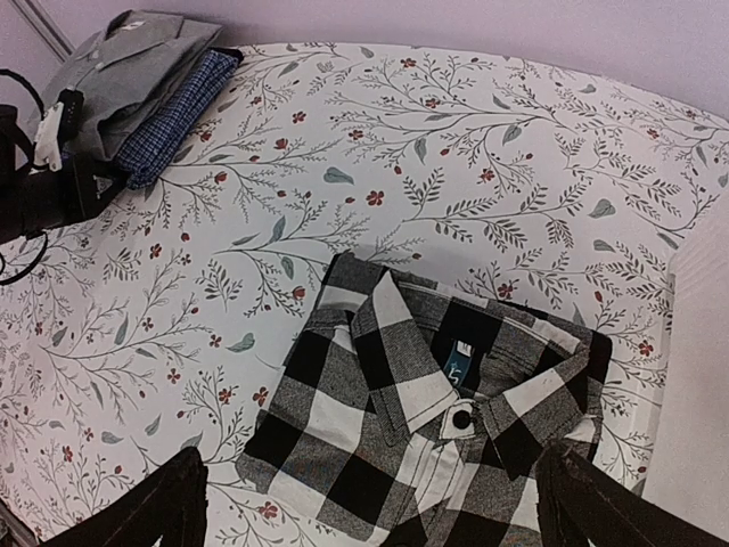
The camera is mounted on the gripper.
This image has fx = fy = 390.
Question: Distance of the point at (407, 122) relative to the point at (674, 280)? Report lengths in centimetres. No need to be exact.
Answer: 31

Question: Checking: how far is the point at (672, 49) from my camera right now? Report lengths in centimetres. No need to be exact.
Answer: 31

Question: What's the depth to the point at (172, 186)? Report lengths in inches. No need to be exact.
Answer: 16

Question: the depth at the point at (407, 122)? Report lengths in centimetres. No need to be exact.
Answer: 38

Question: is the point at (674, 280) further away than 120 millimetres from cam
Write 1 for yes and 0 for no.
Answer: 1

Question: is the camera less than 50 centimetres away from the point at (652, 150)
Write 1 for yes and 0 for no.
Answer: 1

